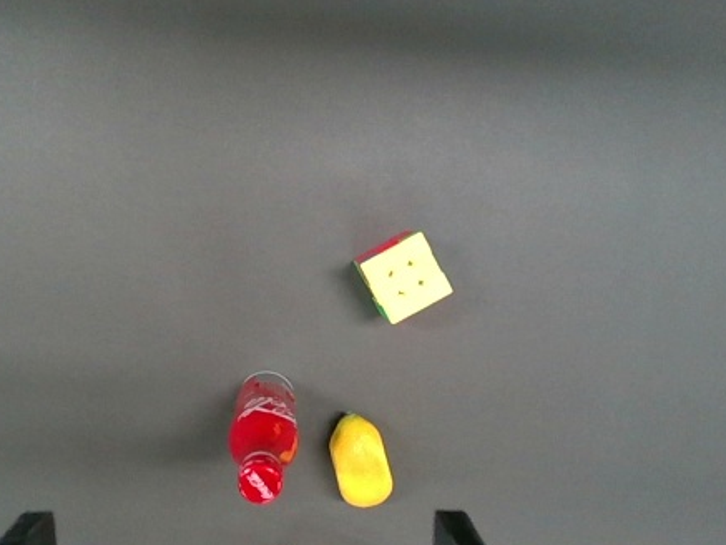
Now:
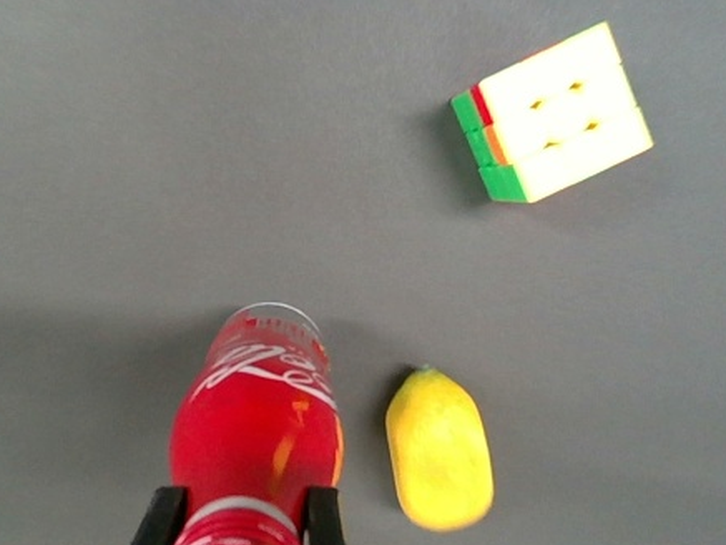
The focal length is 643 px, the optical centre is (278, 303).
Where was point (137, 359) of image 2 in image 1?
[181, 419]
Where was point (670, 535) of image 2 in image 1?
[507, 504]
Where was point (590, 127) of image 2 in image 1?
[420, 282]
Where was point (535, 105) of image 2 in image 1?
[390, 274]
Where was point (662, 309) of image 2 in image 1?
[485, 370]
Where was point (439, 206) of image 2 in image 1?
[351, 320]
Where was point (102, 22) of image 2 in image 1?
[153, 229]
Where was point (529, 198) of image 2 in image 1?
[391, 321]
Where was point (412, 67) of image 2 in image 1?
[330, 244]
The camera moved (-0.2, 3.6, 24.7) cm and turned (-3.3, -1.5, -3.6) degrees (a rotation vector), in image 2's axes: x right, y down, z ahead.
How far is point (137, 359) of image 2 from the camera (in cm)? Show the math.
In image 1: (181, 419)
Lens distortion: small
Corrected for the turn = (181, 419) rotated by (3.3, 1.5, 3.6) degrees = (193, 375)
Disparity in x = 193 - 137 = 56 px
Pixels from centre = 193 - 278 = -85 px
Depth = (focal length · move right - pixels from centre · move ahead) / disparity = (643 · (-0.2) - (-85) · 24.7) / 56 = (-128.6 - (-2099.5)) / 56 = 1970.9 / 56 = 35.2 cm
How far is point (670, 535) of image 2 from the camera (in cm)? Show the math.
In image 1: (507, 504)
Lens distortion: small
Corrected for the turn = (507, 504) rotated by (3.3, 1.5, 3.6) degrees = (510, 480)
Disparity in x = 510 - 670 = -160 px
Pixels from centre = 510 - 278 = 232 px
Depth = (focal length · move right - pixels from centre · move ahead) / disparity = (643 · (-0.2) - 232 · 24.7) / (-160) = (-128.6 - 5730.4) / (-160) = -5859 / (-160) = 36.6 cm
